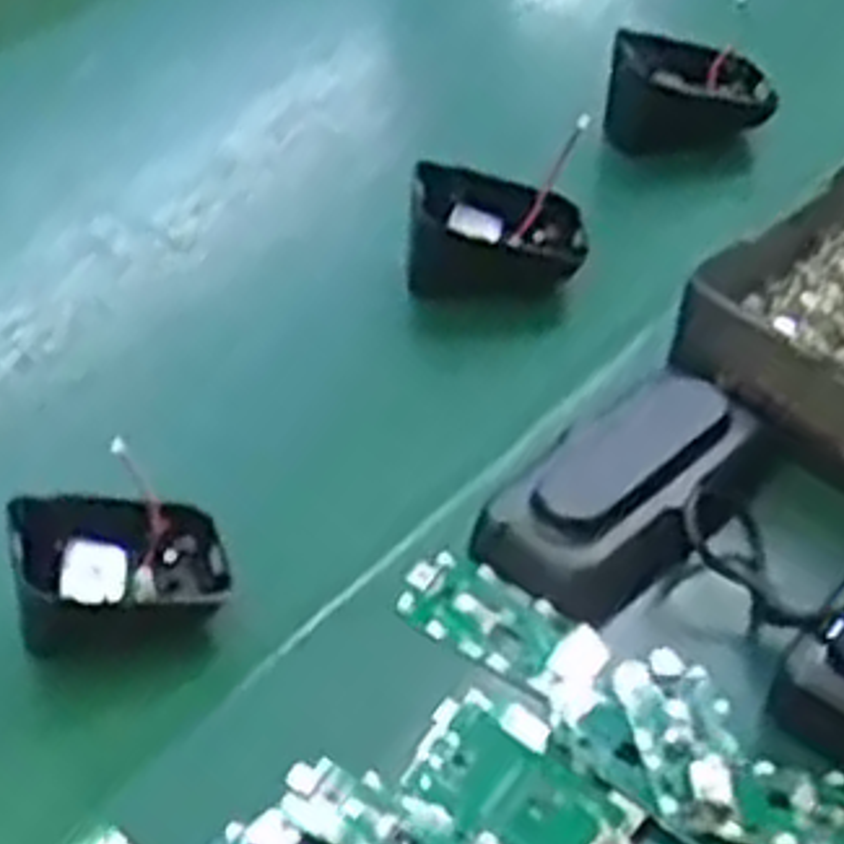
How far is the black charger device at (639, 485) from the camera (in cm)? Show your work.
Edge pixels: (517, 588), (733, 402)
Actual span ~ 9.2 cm
Apparent span = sqrt((733 - 517)**2 + (588 - 402)**2) = 285 px
Focal length ~ 1630 px
Depth = focal length * actual span / apparent span = 1630 * 9.2 / 285 = 52.6 cm
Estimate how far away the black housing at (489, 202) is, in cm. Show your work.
Edge pixels: (409, 229), (586, 229)
Actual span ~ 6.8 cm
Apparent span = 586 - 409 = 177 px
Depth = focal length * actual span / apparent span = 1630 * 6.8 / 177 = 62.6 cm
